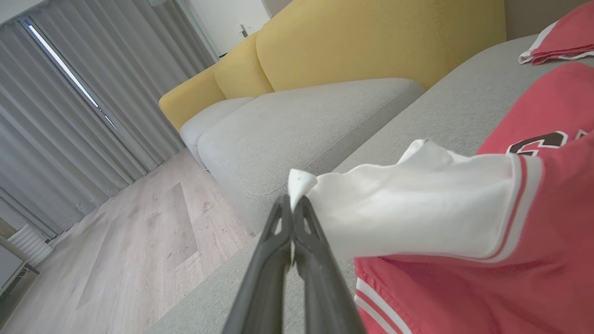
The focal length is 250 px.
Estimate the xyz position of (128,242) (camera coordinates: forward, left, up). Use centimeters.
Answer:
(154.2, 111.1, -49.5)

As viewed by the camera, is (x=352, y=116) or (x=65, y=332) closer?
(x=352, y=116)

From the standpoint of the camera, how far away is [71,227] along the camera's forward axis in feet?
8.794

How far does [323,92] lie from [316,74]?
10.84 inches

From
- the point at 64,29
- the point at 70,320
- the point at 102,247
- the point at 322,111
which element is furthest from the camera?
the point at 64,29

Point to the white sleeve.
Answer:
(412,207)

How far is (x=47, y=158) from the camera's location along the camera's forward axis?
2.597m

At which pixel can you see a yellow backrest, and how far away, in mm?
(372,36), 743 mm

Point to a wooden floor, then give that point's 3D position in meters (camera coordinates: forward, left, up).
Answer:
(135,242), at (1.488, 1.024, -0.477)

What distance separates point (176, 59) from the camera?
303.3 centimetres

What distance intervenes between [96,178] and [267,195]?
331.6cm

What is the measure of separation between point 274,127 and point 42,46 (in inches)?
128.89

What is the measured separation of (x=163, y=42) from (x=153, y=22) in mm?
228

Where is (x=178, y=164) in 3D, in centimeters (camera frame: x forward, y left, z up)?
(263.1, 128.2, 2.2)

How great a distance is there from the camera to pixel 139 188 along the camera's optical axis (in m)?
2.634

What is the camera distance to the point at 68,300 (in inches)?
50.23

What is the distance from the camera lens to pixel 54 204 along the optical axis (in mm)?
2678

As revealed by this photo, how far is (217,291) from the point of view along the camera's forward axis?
0.939 feet

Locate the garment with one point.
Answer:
(548, 242)

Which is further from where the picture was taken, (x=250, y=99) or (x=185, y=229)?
(x=250, y=99)

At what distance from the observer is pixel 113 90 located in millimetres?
2786
